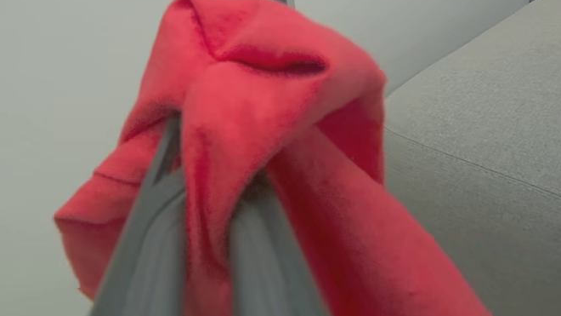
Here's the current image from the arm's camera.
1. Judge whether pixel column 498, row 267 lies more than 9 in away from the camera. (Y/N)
Y
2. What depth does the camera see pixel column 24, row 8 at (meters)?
0.467 m
